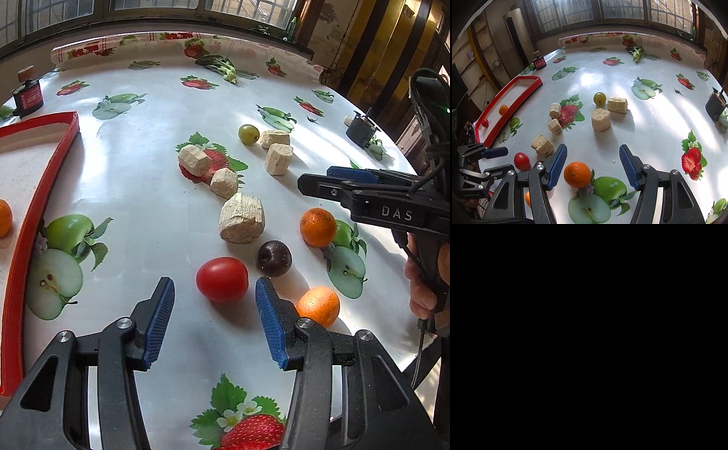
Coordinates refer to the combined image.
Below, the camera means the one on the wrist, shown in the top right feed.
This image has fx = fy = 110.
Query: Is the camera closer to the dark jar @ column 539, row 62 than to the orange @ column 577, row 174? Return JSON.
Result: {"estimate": false}
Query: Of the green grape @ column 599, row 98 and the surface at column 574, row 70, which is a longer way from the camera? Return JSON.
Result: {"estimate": "surface at column 574, row 70"}
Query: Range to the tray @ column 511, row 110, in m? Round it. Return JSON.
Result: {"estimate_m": 0.23}
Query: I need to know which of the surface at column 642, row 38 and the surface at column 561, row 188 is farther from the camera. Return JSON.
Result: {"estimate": "surface at column 642, row 38"}
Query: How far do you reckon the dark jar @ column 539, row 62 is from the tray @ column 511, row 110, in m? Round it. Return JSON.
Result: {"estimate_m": 0.29}
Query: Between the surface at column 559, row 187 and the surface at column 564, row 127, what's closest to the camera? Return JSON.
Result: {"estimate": "surface at column 559, row 187"}
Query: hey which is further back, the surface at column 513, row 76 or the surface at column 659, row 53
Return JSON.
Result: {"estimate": "surface at column 513, row 76"}
